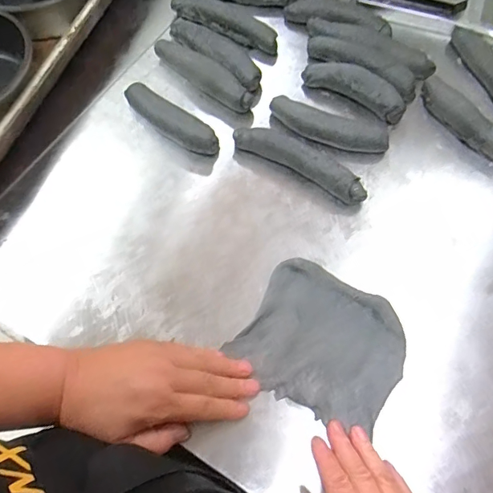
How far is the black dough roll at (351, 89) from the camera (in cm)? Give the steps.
Edges: (307, 65), (405, 109)
Actual size ≈ 12.0 cm
Size in pixels = √((405 − 307)² + (109 − 65)²) = 107 px
Focal length ≈ 460 px
Depth = focal length × actual size ÷ size in pixels = 460 × 12.0 ÷ 107 = 51.6 cm
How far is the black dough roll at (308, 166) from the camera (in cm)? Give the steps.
Edges: (236, 129), (367, 196)
Actual size ≈ 15.0 cm
Size in pixels = √((367 − 236)² + (196 − 129)²) = 147 px
Depth = focal length × actual size ÷ size in pixels = 460 × 15.0 ÷ 147 = 46.9 cm
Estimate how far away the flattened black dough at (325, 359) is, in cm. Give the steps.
Edges: (257, 311), (398, 383)
Actual size ≈ 13.7 cm
Size in pixels = √((398 − 257)² + (383 − 311)²) = 158 px
Depth = focal length × actual size ÷ size in pixels = 460 × 13.7 ÷ 158 = 39.9 cm
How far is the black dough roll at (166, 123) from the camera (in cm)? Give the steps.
Edges: (124, 91), (219, 151)
Actual size ≈ 11.9 cm
Size in pixels = √((219 − 124)² + (151 − 91)²) = 112 px
Depth = focal length × actual size ÷ size in pixels = 460 × 11.9 ÷ 112 = 48.9 cm
